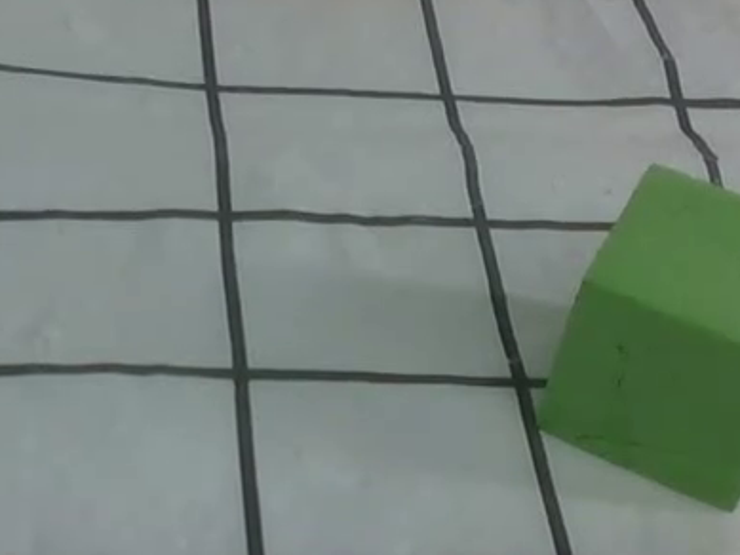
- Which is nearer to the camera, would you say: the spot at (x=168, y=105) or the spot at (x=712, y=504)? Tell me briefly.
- The spot at (x=712, y=504), I think.
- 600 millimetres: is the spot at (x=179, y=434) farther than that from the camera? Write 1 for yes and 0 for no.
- 0
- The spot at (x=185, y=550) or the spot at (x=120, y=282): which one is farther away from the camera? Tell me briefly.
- The spot at (x=120, y=282), by depth.
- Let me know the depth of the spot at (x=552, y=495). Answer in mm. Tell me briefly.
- About 281 millimetres.
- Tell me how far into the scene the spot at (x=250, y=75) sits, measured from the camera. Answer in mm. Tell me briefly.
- Close to 353 millimetres.
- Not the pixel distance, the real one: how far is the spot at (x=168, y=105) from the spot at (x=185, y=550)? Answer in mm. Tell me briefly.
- Close to 111 millimetres.
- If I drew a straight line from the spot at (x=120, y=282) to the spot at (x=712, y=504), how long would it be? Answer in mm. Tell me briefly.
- Approximately 107 millimetres.
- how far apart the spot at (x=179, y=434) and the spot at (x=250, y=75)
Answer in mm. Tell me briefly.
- ~100 millimetres
